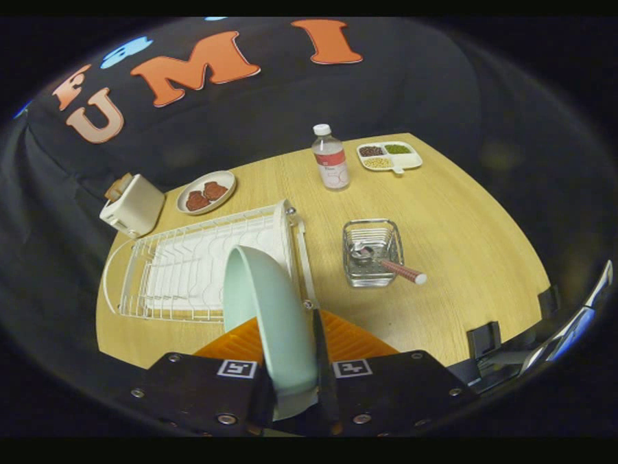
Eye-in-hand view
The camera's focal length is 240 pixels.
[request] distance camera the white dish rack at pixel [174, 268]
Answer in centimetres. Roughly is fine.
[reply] 48
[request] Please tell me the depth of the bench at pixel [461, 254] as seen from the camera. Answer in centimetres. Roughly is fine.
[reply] 37
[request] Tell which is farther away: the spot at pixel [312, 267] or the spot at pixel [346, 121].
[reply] spot at pixel [346, 121]
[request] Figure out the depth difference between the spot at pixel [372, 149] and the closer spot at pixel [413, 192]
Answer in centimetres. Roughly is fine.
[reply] 10
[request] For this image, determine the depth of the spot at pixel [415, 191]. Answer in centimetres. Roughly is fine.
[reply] 49
